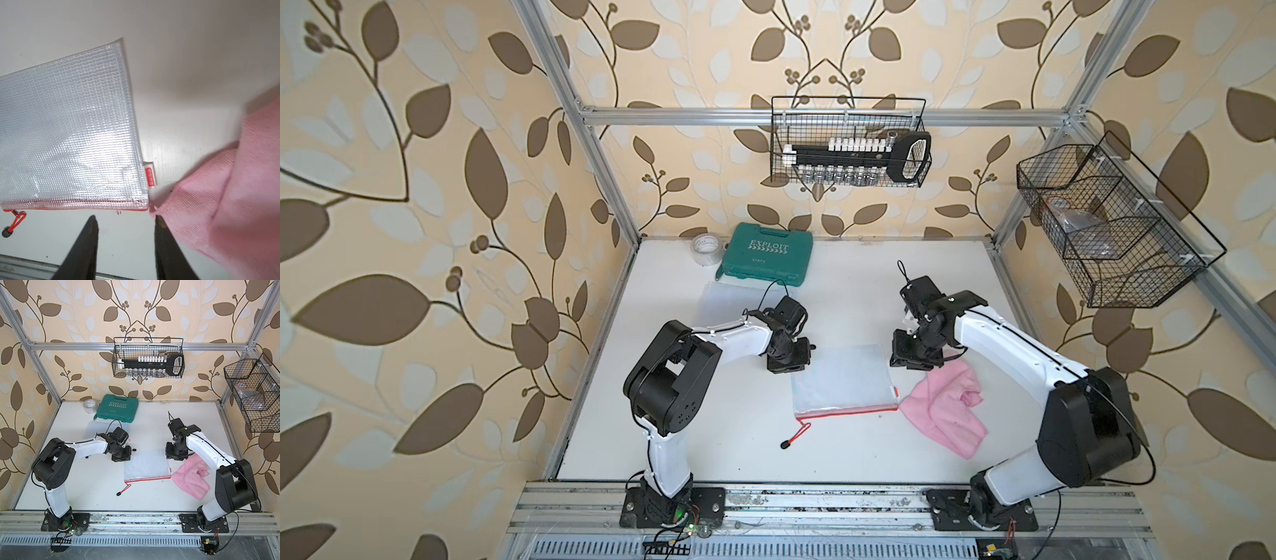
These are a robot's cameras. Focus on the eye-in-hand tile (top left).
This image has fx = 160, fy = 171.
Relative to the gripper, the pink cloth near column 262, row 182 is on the right.
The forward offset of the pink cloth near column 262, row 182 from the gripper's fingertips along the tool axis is 4.2 centimetres.
